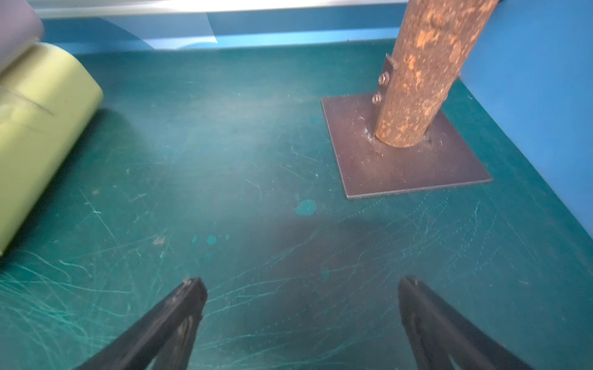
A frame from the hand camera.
Looking at this frame, should the TCP go left to align with the metal base plate at pixel [408, 159]?

no

How far past the fingertips, in the pointing direction, is the metal base plate at pixel [408, 159]? Tell me briefly.

Still 15.2 centimeters.

In the gripper's frame of reference, is the metal base plate at pixel [408, 159] up or down from the jaws' axis, and how much? Answer in a sentence.

It's 0.6 centimeters up.

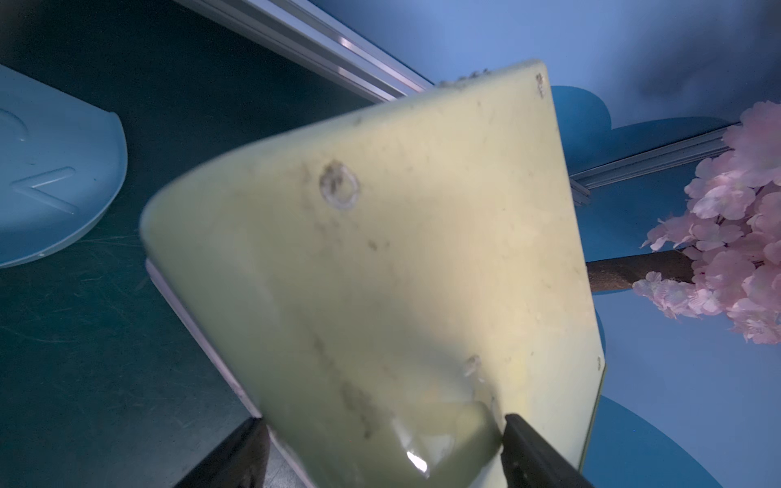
In the gripper's frame of reference, is the drawer at pixel [380, 253] up or down from the jaws' axis, and how much? Answer in a sentence.

It's 5.8 centimeters up.

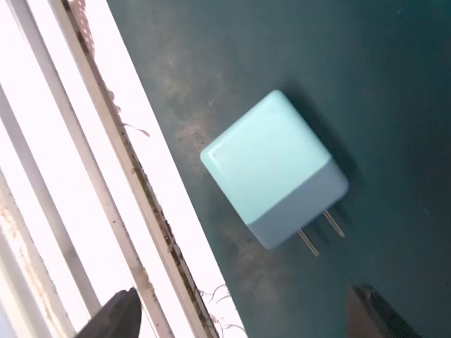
In the gripper's frame of reference, is the pale aqua plug at pixel [272, 169] up or down from the jaws' axis, and how much? Answer in a sentence.

It's 2.6 centimeters up.

